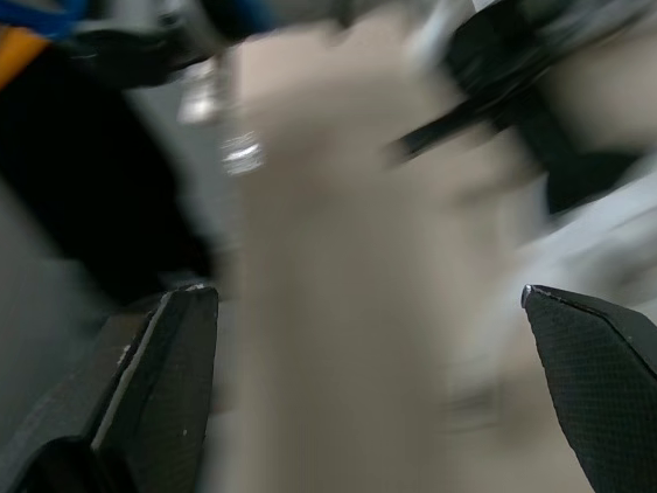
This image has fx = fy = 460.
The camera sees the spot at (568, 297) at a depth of 0.088 metres.
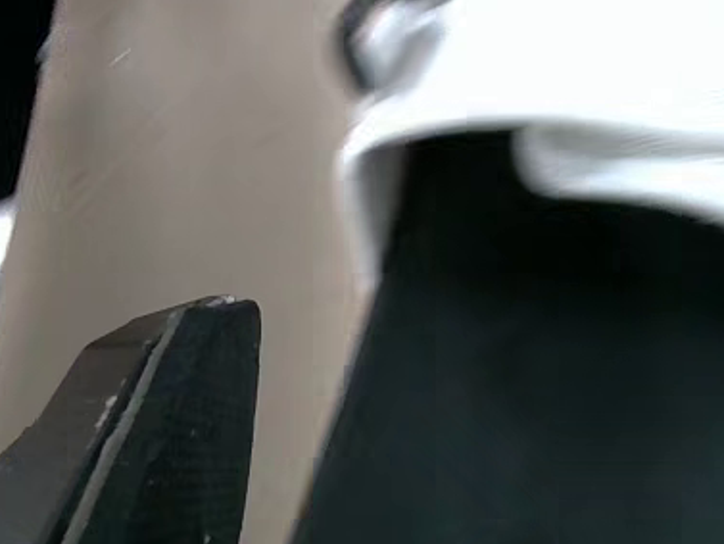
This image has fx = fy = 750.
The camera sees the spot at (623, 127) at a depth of 0.118 metres.
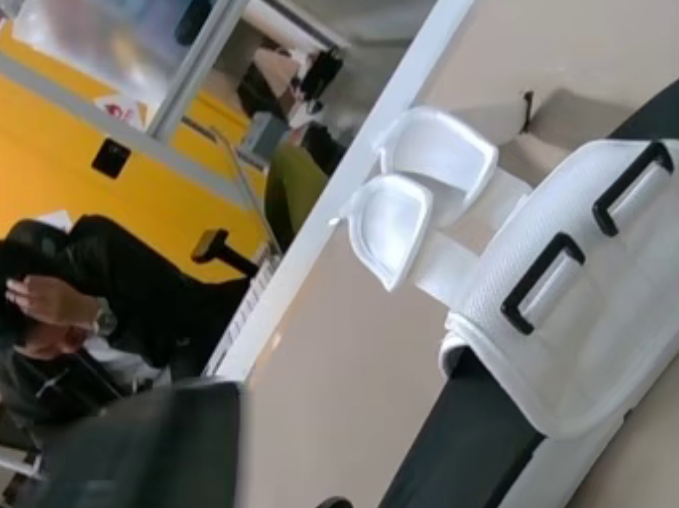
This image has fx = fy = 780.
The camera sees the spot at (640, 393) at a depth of 0.260 metres.
